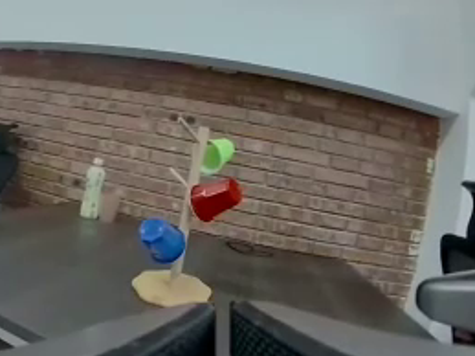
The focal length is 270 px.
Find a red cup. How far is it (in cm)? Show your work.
Location: (211, 199)
Edge pixels: (193, 208), (237, 186)
Apparent size = √((237 − 193)² + (208 − 186)²) = 49 px
Actual size ≈ 9.0 cm
Distance = focal length × actual size ÷ apparent size = 270 × 9.0 ÷ 49 = 49.6 cm
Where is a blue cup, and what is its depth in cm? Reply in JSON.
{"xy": [164, 237], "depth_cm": 45.7}
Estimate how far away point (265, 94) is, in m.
1.110
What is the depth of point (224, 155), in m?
0.567
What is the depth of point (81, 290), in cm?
44.7
